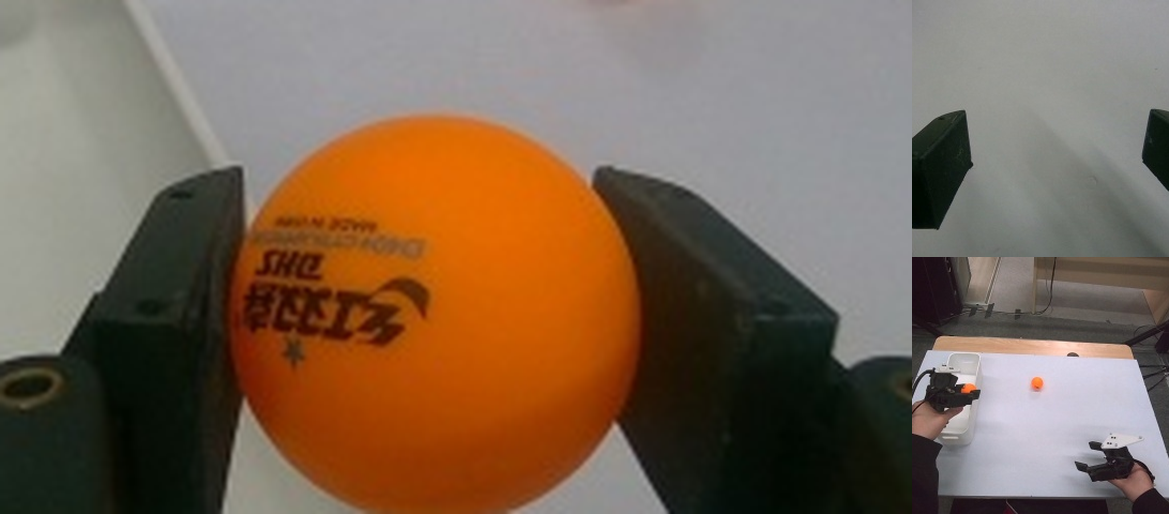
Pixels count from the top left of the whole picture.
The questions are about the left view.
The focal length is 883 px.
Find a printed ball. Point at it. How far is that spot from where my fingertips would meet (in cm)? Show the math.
Where the fingertips would meet: at (406, 246), depth ≈ 11.2 cm
Printed ball: at (435, 314), depth ≈ 8.0 cm
Ahead = object depth − fingertip depth = 8.0 − 11.2 = -3.2 cm
Right of the fingertips ≈ 0.0 cm
Down from the fingertips ≈ 0.6 cm
Distance = √(ahead² + right² + down²) = √((-3.2)² + 0.0² + 0.6²) = 3.3 cm
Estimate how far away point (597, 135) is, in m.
0.272
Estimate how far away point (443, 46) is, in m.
0.280
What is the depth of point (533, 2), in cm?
29.3
